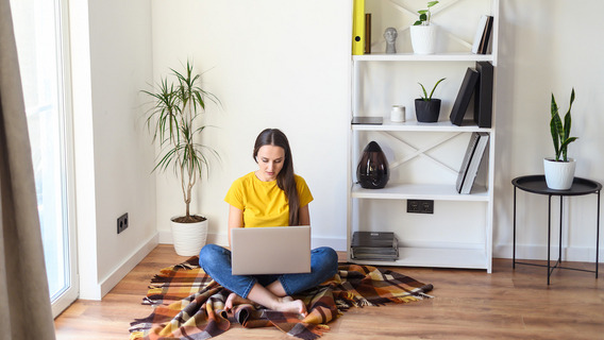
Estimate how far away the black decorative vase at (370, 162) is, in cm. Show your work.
Edges: (372, 140), (372, 189)
True size ≈ 25.4 cm
Size in the image = 189 − 140 = 49 px
Focal length ≈ 730 px
Depth = focal length × true size / size in the image = 730 × 25.4 / 49 = 378.4 cm
